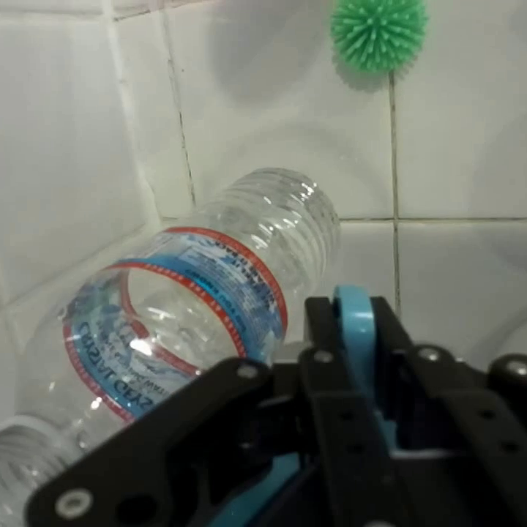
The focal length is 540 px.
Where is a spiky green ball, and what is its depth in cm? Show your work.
Location: (379, 33)
Edge pixels: (332, 36), (424, 36)
Size in the image = 424 - 332 = 92 px
True size ≈ 3.6 cm
Depth = focal length * true size / size in the image = 540 * 3.6 / 92 = 21.1 cm
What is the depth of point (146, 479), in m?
0.089
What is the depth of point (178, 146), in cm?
29.6
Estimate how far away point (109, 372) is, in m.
0.145
